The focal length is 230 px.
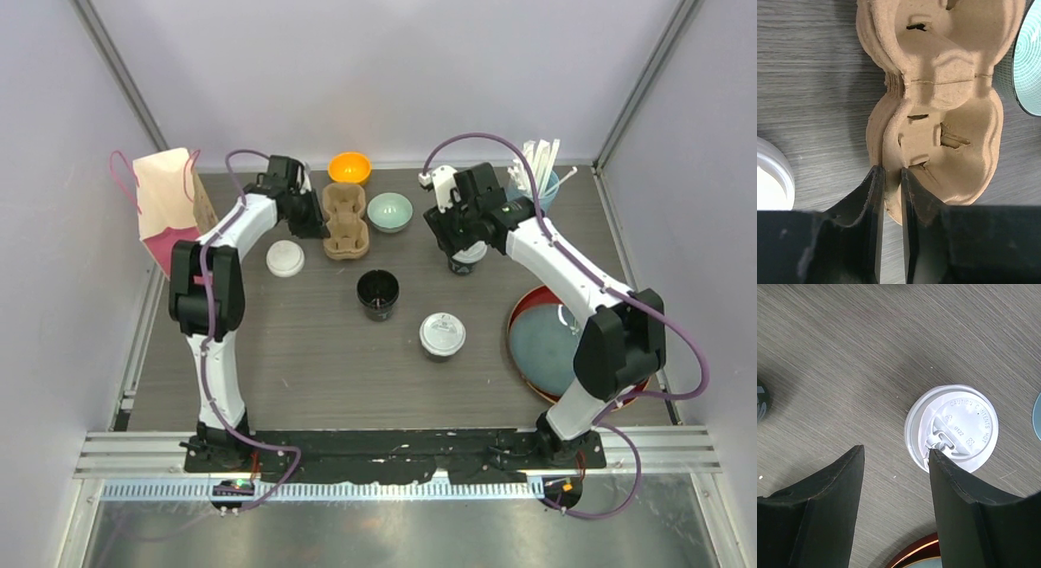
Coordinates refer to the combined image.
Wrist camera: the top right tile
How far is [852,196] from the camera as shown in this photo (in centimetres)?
9.5

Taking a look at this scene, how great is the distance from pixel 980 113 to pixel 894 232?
171 millimetres

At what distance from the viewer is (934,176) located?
0.185 metres

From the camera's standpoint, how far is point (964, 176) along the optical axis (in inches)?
6.93

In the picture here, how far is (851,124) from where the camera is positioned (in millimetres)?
194

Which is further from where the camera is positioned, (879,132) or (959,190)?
(959,190)

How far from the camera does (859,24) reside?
121 millimetres

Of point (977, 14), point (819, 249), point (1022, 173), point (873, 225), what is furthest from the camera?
point (1022, 173)

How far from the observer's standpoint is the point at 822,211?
211 mm

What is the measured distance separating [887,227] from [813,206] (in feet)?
0.287

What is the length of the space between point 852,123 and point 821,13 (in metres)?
0.083

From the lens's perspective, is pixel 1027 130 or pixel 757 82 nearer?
pixel 757 82

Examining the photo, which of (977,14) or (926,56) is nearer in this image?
(926,56)

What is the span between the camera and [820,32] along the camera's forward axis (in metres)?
0.160

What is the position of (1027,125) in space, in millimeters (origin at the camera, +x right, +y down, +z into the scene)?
(163, -21, 294)

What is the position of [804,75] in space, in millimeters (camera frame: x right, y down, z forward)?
(-68, -47, 165)

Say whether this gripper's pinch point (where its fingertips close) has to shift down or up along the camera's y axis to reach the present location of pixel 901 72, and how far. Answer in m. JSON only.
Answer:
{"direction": "up", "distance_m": 0.055}

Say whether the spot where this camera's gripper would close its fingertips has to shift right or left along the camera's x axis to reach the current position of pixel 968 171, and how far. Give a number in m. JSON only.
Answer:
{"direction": "right", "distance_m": 0.056}

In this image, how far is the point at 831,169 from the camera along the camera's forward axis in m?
0.201

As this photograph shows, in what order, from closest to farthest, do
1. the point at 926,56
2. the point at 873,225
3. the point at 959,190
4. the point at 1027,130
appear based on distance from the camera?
the point at 873,225 → the point at 926,56 → the point at 959,190 → the point at 1027,130

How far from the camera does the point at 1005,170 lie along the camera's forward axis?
30.9cm

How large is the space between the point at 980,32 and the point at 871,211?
0.406 feet

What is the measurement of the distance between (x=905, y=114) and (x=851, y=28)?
87 millimetres

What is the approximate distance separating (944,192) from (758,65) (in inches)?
6.16

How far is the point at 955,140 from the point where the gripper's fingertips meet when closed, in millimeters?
60

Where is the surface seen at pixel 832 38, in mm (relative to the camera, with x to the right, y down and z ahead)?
(-47, -74, 164)

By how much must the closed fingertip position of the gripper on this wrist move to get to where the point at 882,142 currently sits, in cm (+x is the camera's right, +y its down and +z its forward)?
(-0.5, -1.9, -1.8)
